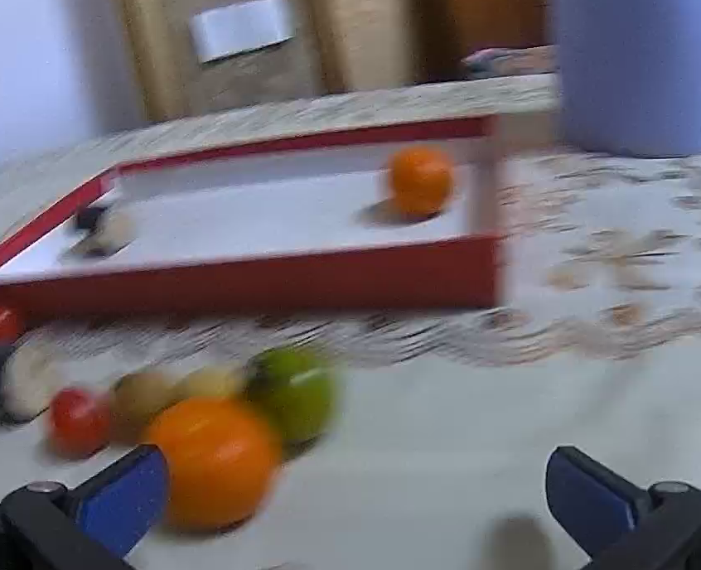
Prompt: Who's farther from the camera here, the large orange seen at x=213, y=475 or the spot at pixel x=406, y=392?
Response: The spot at pixel x=406, y=392.

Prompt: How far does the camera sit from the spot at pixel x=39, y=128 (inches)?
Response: About 41 in.

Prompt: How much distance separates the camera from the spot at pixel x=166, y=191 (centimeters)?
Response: About 49 cm.

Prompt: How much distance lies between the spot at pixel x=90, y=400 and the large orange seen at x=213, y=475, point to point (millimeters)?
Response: About 84 mm.

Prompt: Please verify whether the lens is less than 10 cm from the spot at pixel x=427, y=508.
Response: No.

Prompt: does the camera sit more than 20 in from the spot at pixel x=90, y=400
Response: No.

